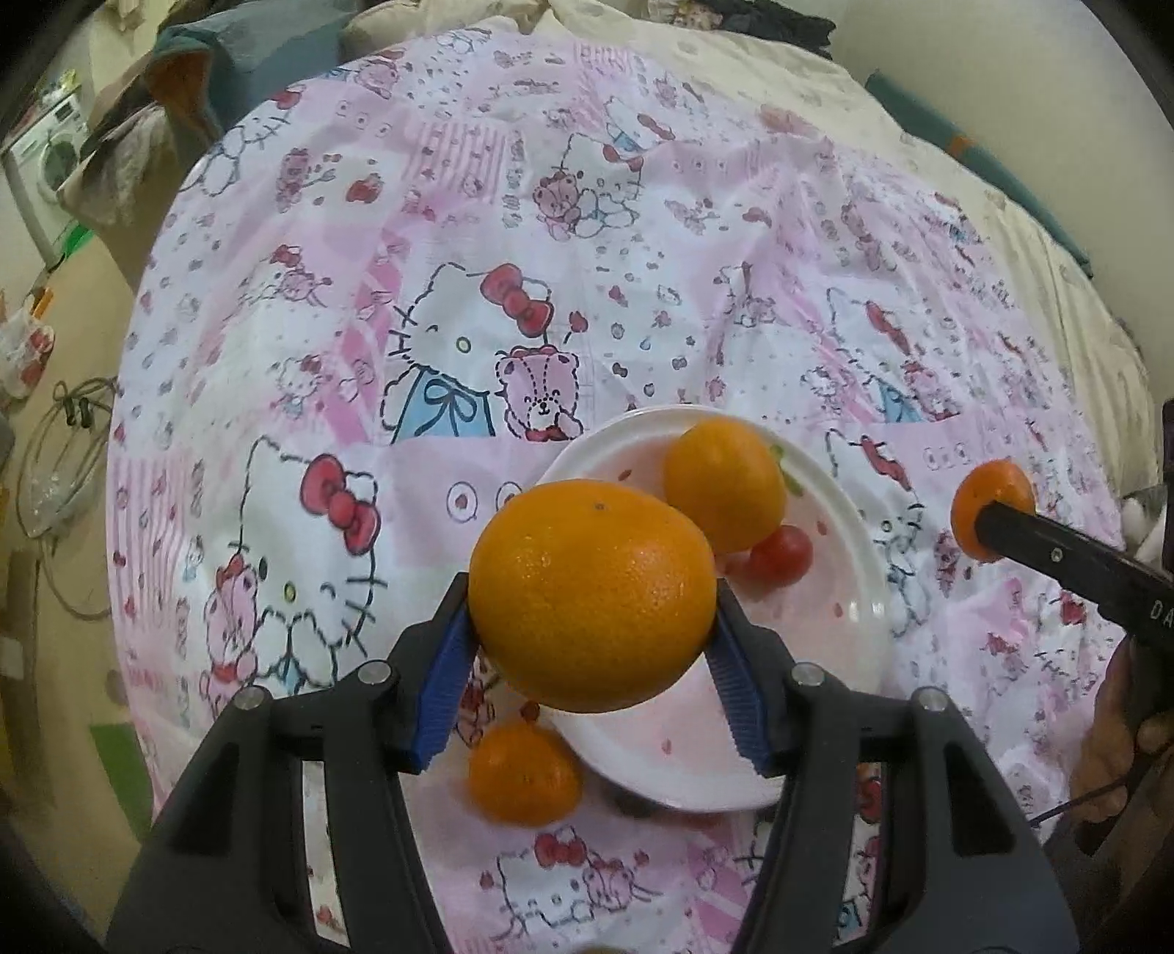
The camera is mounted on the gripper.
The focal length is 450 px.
> Suppose the large orange seen at x=593, y=584 leans over sideways onto the small red tomato seen at x=780, y=561. Which side of the large orange seen at x=593, y=584 should be propped, left or right, camera's view?
right
> Were the two exactly the same model, which would appear tinier in this gripper's view, the small red tomato seen at x=780, y=561 or the large orange seen at x=593, y=584?
the small red tomato
> If the small red tomato seen at x=780, y=561 is towed to the left on screen, is it being pulled toward the large orange seen at x=593, y=584?
yes
